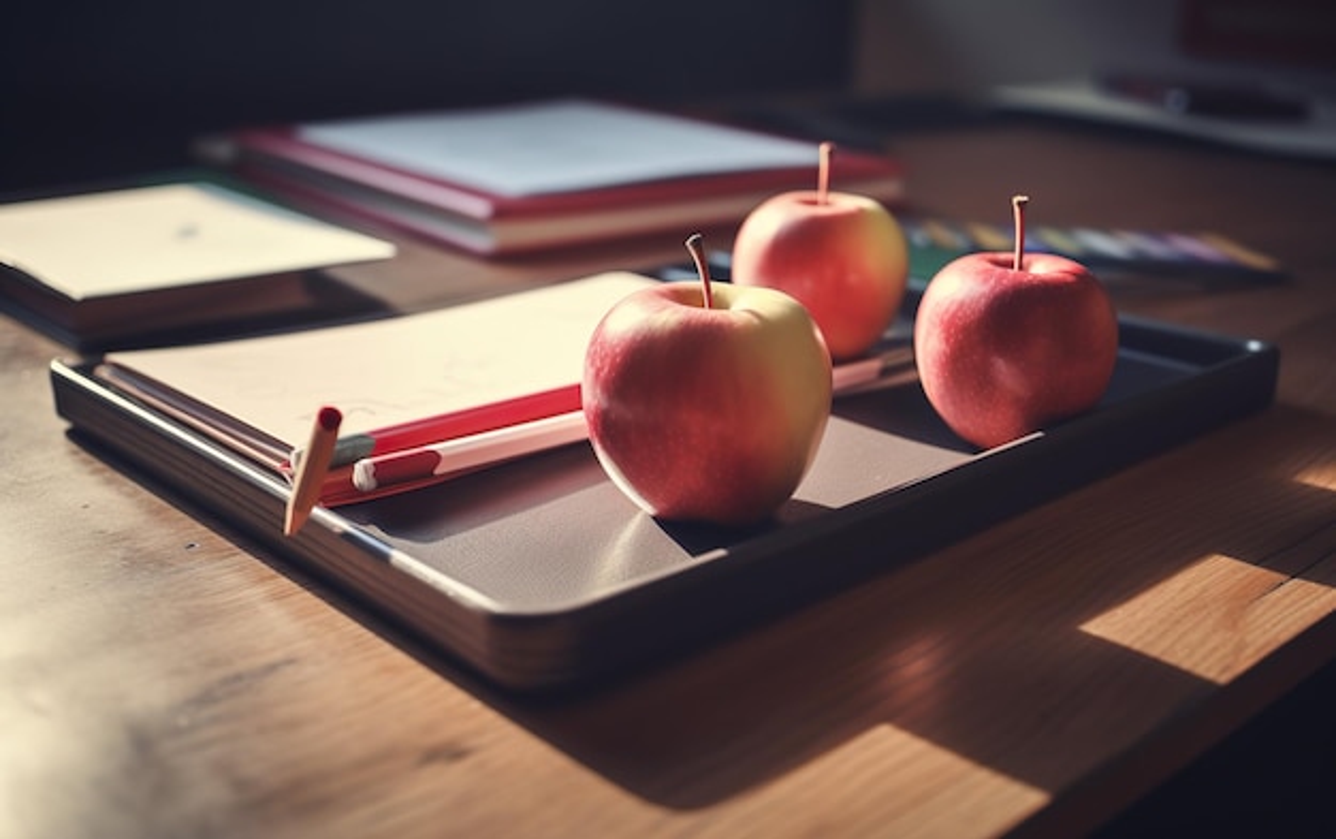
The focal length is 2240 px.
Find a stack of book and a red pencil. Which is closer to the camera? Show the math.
Stack of book: at (541, 171), depth ≈ 96.6 cm
Red pencil: at (453, 425), depth ≈ 66.4 cm
Compare the depths: 66.4 < 96.6
Answer: red pencil
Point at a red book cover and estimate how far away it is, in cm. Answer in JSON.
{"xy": [538, 208], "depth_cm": 91.4}
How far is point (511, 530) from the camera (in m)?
0.634
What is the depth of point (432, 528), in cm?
63.2
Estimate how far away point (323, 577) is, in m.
0.625
